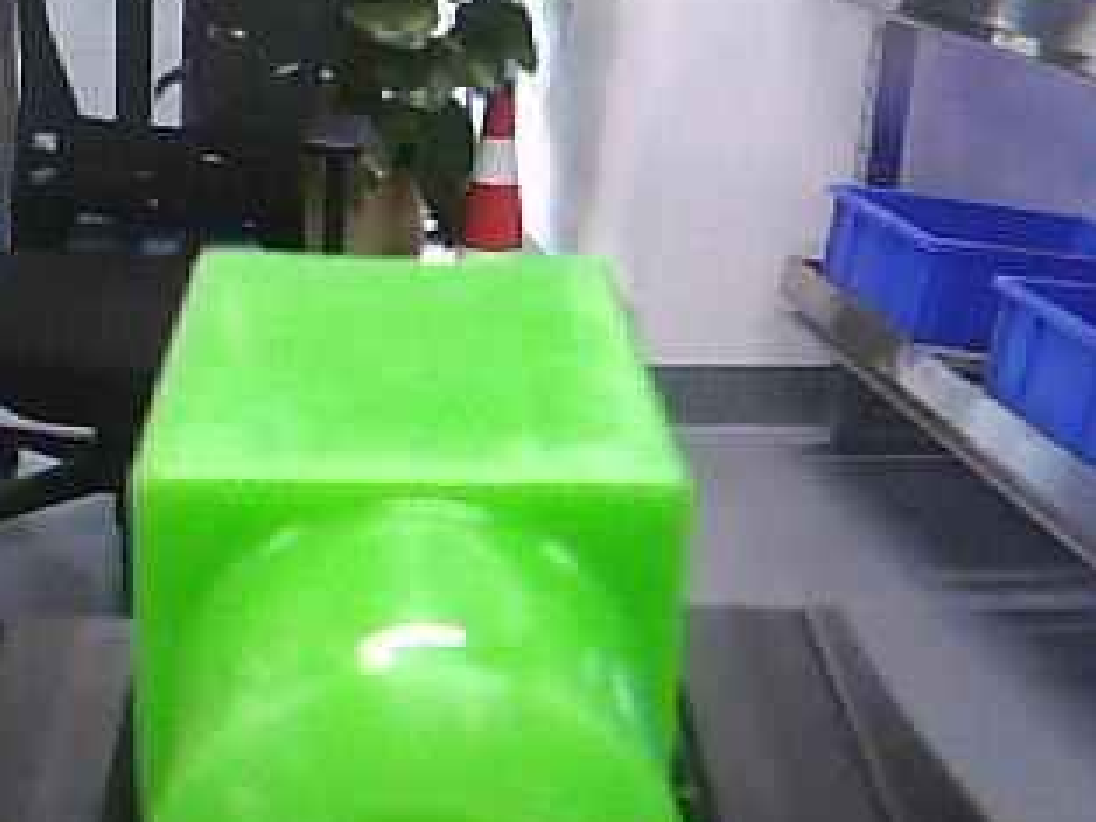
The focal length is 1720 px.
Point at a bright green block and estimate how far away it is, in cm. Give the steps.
Location: (414, 484)
Edge pixels: (138, 701), (674, 701)
Apparent span = 674 − 138 = 536 px
Real span ≈ 2.7 cm
Distance from the camera = focal length × real span / apparent span = 1720 × 2.7 / 536 = 8.7 cm
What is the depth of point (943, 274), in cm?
232.5
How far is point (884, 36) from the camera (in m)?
2.652
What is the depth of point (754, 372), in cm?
287.0
